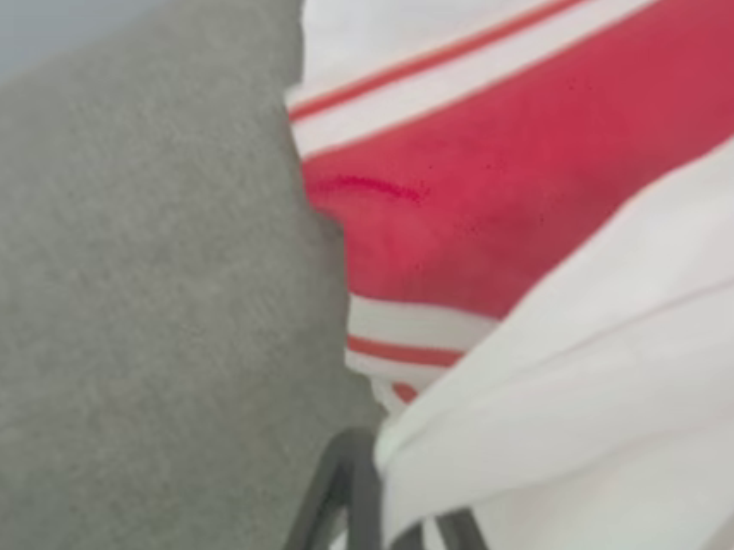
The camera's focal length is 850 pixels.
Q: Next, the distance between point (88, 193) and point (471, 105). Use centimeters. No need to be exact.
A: 10 centimeters
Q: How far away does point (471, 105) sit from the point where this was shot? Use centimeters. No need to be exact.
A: 22 centimeters
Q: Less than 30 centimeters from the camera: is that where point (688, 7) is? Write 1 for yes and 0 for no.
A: 1
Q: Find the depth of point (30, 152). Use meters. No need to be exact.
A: 0.24 meters
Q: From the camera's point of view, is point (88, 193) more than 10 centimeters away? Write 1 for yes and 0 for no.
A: 1
